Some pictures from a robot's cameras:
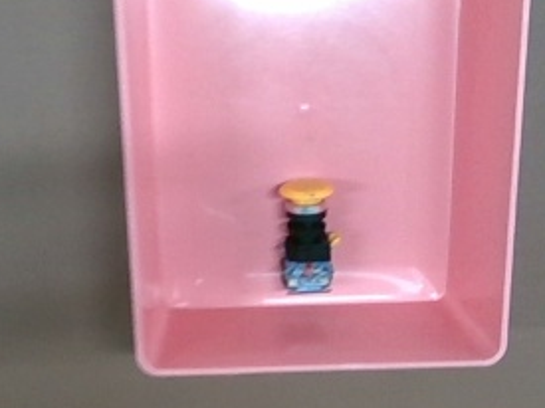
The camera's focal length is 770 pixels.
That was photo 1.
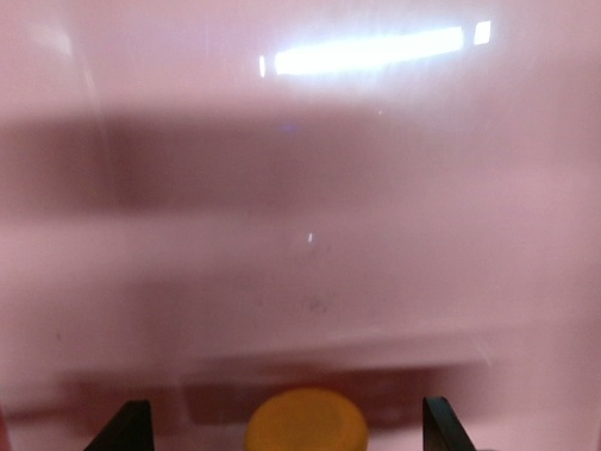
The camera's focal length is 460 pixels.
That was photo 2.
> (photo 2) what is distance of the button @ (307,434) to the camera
5.4 inches
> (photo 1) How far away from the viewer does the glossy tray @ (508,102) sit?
19.5 inches
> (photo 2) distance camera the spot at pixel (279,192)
5.5 inches
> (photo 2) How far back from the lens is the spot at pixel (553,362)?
6.1 inches
